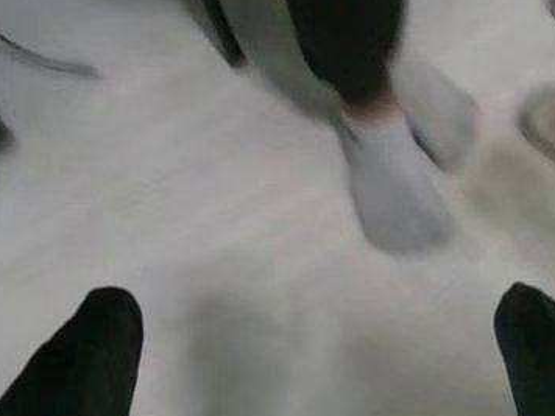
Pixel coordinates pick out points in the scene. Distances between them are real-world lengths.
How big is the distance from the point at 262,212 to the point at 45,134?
1.027 ft

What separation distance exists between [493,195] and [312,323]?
25.3cm

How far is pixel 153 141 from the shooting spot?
31.96 inches

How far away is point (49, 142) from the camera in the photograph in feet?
2.72

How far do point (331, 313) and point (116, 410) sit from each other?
632 millimetres

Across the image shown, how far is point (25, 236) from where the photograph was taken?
79.4 cm

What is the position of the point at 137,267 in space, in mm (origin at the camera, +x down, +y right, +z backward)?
(71, -166, -753)

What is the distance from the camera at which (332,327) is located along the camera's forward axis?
699mm

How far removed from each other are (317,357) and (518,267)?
243 mm

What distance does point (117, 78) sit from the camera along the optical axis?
84.7 centimetres

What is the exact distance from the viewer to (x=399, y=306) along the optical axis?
2.292 ft

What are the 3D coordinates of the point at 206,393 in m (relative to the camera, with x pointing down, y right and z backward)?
(0.205, -0.078, -0.691)

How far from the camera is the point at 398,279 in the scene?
70.8 cm

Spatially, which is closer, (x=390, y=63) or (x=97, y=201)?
(x=390, y=63)

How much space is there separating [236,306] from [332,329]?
0.368 feet

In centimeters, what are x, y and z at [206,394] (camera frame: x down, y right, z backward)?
(20.7, -7.8, -69.1)

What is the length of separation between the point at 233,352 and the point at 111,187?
0.862 feet

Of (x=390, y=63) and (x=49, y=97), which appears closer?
(x=390, y=63)

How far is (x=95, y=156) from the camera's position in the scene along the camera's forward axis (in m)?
0.82

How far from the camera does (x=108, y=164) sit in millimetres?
810
